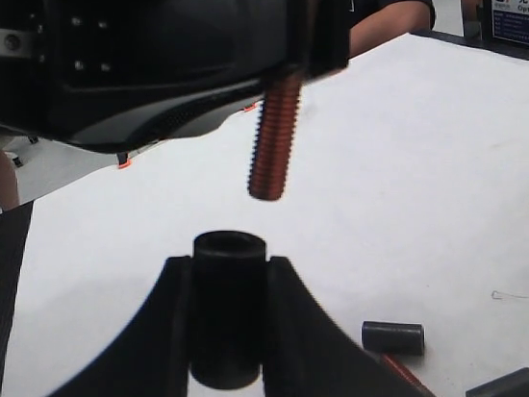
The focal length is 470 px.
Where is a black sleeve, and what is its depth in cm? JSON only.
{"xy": [228, 308], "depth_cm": 10.5}
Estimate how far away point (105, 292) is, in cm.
43.3
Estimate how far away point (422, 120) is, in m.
0.507
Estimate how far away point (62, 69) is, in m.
0.106
